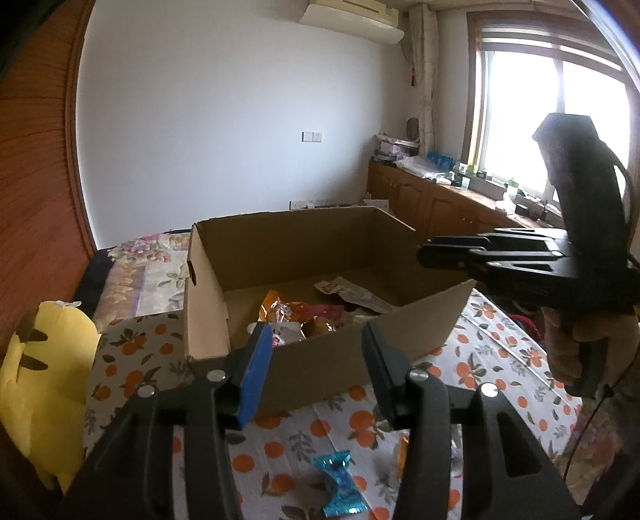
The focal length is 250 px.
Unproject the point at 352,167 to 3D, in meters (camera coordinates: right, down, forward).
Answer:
(0.315, -0.904, 2.118)

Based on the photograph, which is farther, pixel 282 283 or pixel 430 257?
pixel 282 283

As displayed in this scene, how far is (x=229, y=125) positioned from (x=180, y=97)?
46.3 centimetres

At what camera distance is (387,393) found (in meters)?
0.07

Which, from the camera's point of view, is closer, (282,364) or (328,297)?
(282,364)

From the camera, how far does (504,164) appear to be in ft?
4.53

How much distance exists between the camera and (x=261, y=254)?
377 millimetres

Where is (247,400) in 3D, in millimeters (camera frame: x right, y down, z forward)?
(-25, 46, 73)

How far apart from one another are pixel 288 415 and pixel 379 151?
2.24 metres

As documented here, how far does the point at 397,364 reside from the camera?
0.277 ft

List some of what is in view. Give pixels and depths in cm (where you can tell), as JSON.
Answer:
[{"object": "open cardboard box", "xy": [300, 248], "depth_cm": 40.0}, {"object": "orange packet", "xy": [276, 308], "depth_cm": 33.4}, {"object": "orange-print tablecloth", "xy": [280, 448], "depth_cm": 18.7}, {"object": "blue wrapped candy", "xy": [340, 484]}, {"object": "yellow plush", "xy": [40, 380]}, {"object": "pale packet", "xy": [352, 294], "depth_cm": 37.1}]

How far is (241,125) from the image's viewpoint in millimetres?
1565

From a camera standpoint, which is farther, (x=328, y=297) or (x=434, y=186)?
(x=434, y=186)

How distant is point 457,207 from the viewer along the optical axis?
138.9 centimetres

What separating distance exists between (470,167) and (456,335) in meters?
1.80

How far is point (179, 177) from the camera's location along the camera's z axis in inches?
61.87

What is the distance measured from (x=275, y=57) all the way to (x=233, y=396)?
208.7cm

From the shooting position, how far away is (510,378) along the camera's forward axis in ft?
0.81
